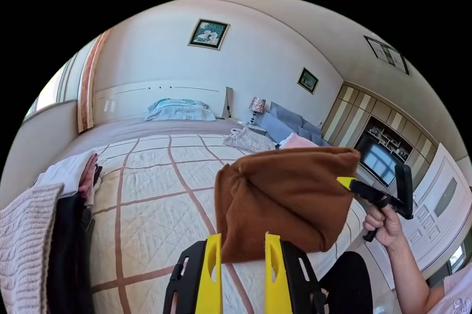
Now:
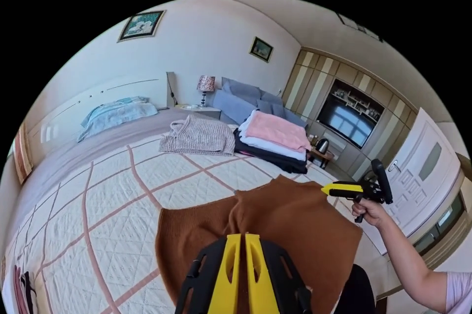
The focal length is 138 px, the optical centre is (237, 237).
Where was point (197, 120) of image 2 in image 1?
[250, 132]
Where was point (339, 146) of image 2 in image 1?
[368, 182]
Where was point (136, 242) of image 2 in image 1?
[210, 175]
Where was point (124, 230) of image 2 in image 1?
[202, 169]
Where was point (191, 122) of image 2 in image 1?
[246, 132]
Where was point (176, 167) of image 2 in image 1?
[235, 154]
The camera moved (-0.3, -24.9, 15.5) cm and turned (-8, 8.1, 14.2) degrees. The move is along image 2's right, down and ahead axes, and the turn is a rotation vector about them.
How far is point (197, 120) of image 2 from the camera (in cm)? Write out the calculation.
Match in image 1: (250, 132)
Lens distortion: too large to triangulate
Depth ≈ 57.8 cm
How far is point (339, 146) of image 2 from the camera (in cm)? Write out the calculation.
Match in image 1: (368, 182)
Lens distortion: too large to triangulate
Depth ≈ 239.4 cm
